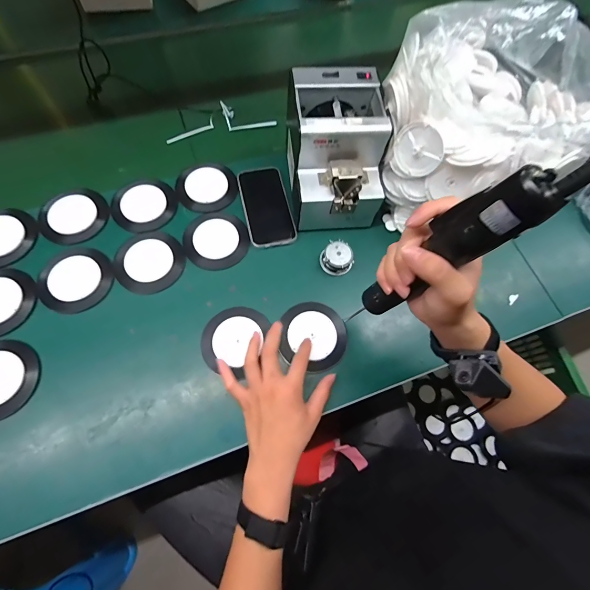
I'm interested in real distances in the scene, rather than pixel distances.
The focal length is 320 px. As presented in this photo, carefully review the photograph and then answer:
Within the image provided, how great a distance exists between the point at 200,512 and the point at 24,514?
9.18 inches

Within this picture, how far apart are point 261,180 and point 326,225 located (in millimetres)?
139

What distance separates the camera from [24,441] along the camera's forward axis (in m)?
0.389

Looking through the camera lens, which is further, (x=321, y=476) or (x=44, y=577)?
(x=44, y=577)

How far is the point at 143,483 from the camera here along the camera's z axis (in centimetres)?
37.9

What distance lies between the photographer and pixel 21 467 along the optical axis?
37.6 centimetres

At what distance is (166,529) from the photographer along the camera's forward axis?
502 mm

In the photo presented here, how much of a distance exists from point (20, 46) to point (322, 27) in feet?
2.373

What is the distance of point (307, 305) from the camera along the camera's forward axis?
18.07 inches

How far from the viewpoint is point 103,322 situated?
17.58 inches

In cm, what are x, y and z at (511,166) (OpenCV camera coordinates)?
(28.0, -16.5, 40.9)

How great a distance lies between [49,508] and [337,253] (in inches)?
18.84

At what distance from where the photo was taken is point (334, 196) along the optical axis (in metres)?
0.451

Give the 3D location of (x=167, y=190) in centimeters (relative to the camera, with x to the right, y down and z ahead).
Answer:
(-21.0, -17.3, 52.3)

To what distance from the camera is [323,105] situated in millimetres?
466

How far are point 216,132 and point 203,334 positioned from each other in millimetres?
395

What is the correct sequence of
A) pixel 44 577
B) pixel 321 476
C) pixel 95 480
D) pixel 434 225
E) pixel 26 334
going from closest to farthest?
pixel 434 225, pixel 95 480, pixel 26 334, pixel 321 476, pixel 44 577

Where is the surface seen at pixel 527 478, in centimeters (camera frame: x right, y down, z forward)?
(21.4, 16.9, 29.2)

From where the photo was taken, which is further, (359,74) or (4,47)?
(4,47)

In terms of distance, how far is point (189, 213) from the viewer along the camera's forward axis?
51.9 cm

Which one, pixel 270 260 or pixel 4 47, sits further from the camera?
pixel 4 47

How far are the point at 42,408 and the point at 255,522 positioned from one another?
0.304 metres

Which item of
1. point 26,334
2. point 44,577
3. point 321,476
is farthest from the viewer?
point 44,577
